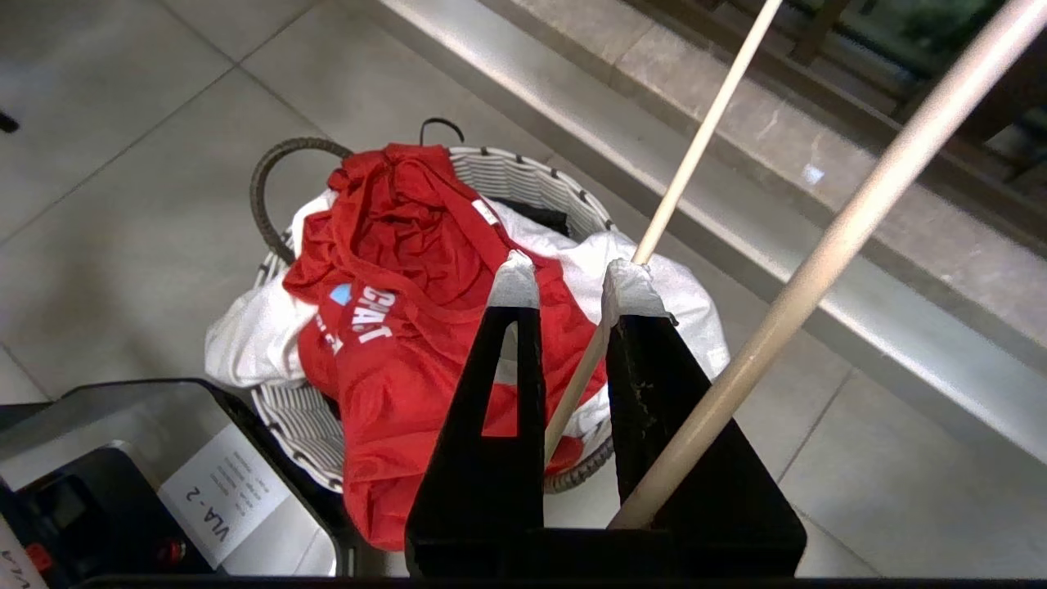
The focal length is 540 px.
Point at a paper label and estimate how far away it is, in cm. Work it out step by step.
Location: (223, 492)
Opposite edges: (184, 530), (263, 458)
Size in pixels = sqrt((263 - 184)**2 + (530 - 458)**2) = 107 px
True size ~ 9.9 cm
Distance from the camera = focal length * true size / size in pixels = 540 * 9.9 / 107 = 50.0 cm
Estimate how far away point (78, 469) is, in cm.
54.3
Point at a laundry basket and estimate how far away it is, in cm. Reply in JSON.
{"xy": [503, 174], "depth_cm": 56.8}
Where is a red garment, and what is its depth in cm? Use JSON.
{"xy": [405, 252], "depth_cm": 48.0}
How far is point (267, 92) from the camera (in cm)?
97.7
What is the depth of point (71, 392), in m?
0.585
